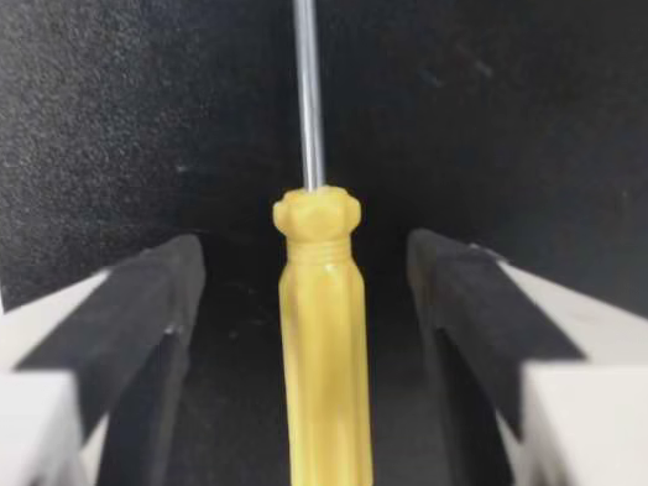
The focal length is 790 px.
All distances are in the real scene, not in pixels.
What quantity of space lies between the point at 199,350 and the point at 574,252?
82mm

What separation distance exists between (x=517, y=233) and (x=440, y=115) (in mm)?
30

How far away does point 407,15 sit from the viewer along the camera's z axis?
0.16m

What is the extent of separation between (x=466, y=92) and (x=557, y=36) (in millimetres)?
22

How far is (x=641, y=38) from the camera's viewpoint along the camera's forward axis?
163 mm

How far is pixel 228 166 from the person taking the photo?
159mm

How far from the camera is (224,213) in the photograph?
0.529 ft

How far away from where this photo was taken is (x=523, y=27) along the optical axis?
16.1 centimetres

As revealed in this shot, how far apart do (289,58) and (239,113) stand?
1.5cm

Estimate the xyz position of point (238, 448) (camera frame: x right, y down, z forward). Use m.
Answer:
(-0.019, 0.046, 0.176)

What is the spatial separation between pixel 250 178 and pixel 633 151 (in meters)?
0.08

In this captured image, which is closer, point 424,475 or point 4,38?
point 4,38

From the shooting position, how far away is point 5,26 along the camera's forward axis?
6.03 inches

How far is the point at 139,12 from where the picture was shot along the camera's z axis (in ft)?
0.51

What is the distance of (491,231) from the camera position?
16.6 cm

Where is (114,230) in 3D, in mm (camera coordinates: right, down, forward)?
(-43, -3, 160)

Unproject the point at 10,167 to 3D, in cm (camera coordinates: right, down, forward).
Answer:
(-6.3, -1.5, 15.7)

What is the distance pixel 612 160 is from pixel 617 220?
1.3cm

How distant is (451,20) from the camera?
6.20 inches
